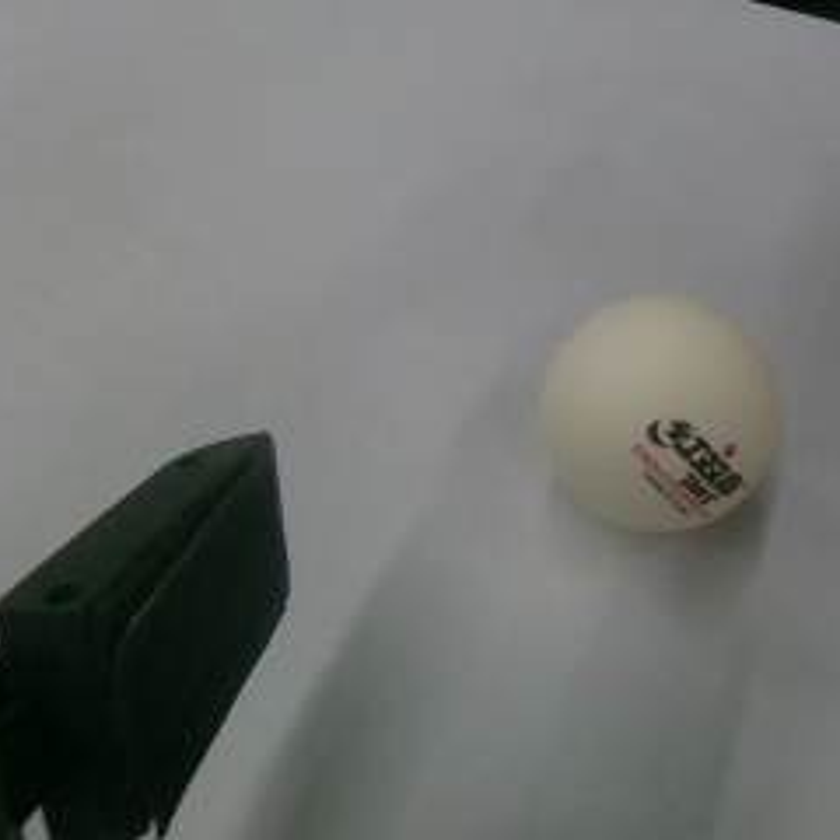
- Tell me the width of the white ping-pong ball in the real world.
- 3.7 cm
